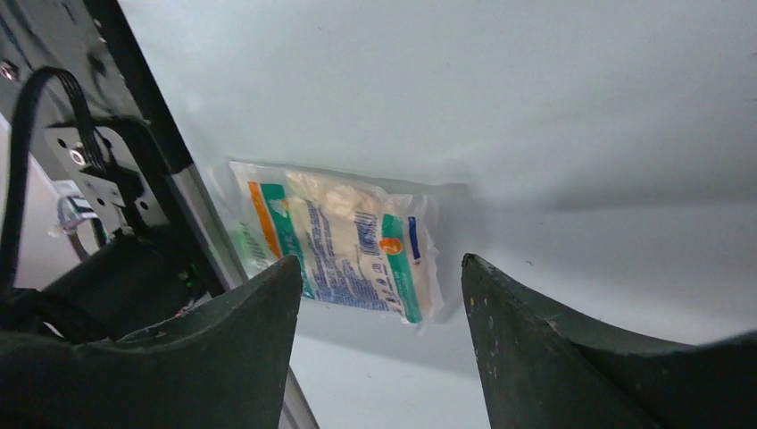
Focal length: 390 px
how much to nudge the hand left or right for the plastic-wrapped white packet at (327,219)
Left: 2.6 cm.
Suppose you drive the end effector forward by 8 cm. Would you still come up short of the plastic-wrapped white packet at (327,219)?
Nope.
